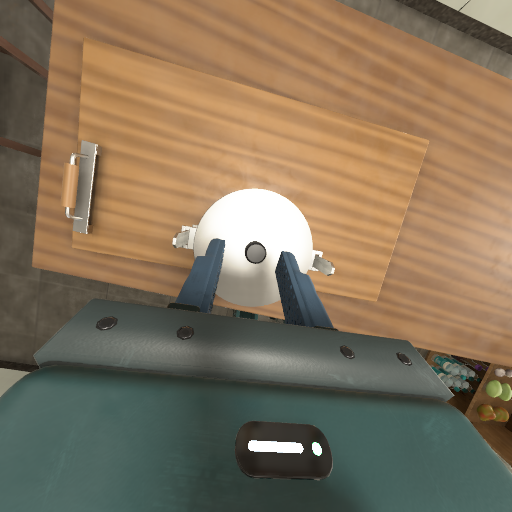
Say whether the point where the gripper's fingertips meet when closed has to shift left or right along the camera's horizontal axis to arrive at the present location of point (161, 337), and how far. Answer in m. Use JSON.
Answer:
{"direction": "left", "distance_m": 0.022}

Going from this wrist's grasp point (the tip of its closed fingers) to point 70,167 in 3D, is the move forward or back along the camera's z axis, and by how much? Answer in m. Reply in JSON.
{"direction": "forward", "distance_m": 0.157}

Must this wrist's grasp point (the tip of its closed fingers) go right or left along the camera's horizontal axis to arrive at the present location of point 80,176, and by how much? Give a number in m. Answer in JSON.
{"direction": "left", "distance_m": 0.306}

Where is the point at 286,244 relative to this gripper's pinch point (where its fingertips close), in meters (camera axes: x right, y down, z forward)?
(0.036, -0.013, 0.058)

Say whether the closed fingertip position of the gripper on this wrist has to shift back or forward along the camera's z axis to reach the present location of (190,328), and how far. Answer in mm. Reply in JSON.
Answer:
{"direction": "back", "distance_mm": 96}

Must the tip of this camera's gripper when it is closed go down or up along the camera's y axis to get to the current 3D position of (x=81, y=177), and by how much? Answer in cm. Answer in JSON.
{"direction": "up", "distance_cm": 13.9}

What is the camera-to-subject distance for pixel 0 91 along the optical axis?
102.5 centimetres

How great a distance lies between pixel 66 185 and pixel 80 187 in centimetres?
3.9

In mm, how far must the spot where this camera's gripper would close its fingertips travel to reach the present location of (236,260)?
59

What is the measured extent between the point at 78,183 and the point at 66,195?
4.6cm

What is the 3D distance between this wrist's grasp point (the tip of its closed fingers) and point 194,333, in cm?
10.0

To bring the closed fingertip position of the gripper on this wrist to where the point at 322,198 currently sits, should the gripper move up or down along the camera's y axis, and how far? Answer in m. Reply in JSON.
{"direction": "up", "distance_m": 0.119}

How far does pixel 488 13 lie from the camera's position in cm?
101.0

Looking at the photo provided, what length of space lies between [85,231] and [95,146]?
0.151m

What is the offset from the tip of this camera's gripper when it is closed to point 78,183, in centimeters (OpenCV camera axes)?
(-31.1, -12.9, 19.5)

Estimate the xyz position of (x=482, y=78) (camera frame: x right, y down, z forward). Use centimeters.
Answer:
(46.0, -36.1, 39.9)

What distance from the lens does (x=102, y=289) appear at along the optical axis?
125.7 centimetres

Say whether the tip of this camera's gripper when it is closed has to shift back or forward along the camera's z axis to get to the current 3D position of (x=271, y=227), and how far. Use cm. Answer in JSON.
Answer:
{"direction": "forward", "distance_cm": 5.3}

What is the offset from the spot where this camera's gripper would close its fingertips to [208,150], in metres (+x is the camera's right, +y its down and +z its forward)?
(-0.086, -0.199, 0.218)

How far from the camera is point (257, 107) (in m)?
0.364
